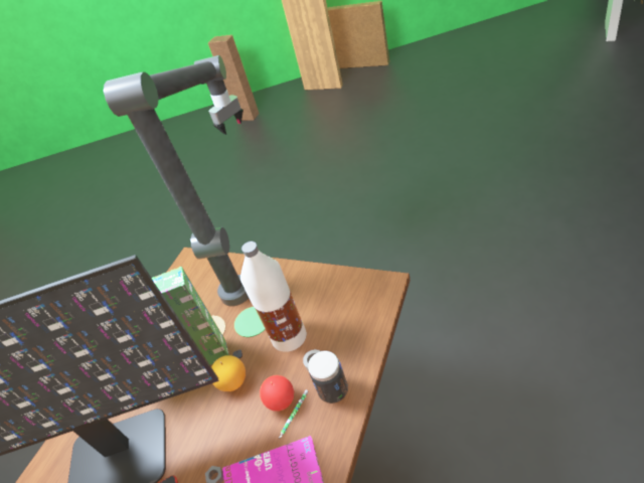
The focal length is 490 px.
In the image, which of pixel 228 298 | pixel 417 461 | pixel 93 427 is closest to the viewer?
pixel 93 427

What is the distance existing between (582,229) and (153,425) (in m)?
1.817

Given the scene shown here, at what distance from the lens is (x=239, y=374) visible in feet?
3.559

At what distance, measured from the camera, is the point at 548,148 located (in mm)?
2498

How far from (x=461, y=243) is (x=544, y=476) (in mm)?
987

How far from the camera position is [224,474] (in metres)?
0.968

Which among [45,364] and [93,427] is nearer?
[45,364]

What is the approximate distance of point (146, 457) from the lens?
103.1 centimetres

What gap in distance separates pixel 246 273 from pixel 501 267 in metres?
1.347

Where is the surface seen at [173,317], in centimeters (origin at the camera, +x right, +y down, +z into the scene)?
(-25.3, 12.9, 82.2)

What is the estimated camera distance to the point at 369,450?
1.598 metres

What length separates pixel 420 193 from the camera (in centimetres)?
246.2

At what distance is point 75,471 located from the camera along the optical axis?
1041 mm

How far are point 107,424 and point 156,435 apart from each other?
114mm

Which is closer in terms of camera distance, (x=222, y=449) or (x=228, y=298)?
(x=222, y=449)

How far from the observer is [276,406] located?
3.336 feet

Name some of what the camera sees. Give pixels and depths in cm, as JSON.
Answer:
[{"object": "monitor", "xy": [43, 377], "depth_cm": 83.6}, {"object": "jar", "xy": [328, 376], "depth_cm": 97.4}, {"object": "coaster", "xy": [249, 323], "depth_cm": 124.5}, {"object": "bottle", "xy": [272, 299], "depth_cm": 103.5}]

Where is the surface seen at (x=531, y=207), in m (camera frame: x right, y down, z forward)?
(0.933, -0.150, 2.227)
